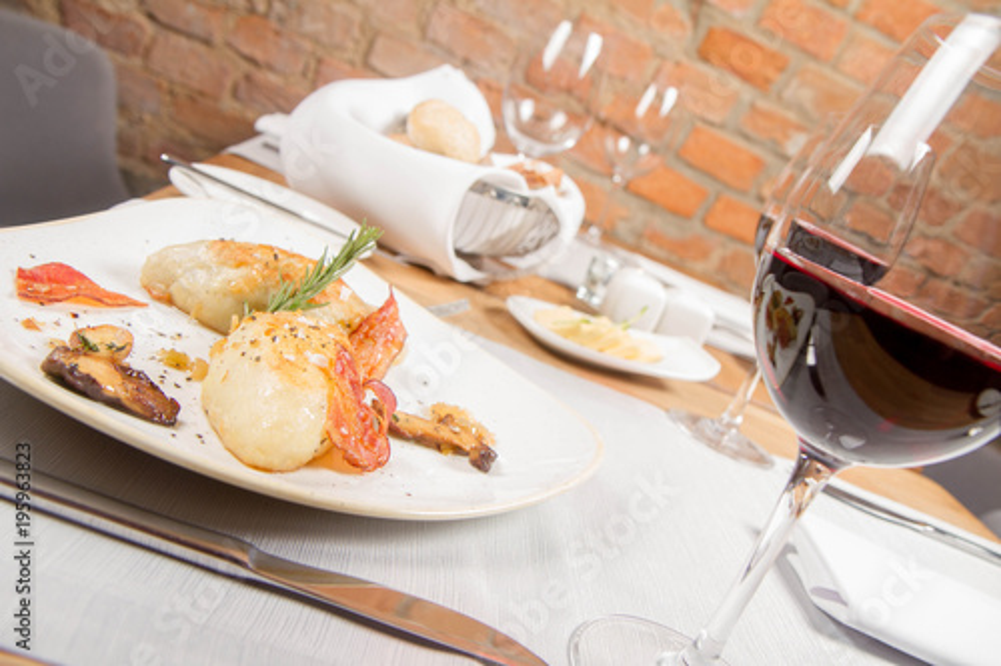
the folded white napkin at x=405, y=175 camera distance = 74 cm
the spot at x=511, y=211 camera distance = 77 cm
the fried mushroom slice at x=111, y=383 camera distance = 42 cm
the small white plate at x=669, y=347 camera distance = 82 cm
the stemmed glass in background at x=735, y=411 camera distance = 72 cm
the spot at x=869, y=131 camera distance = 46 cm
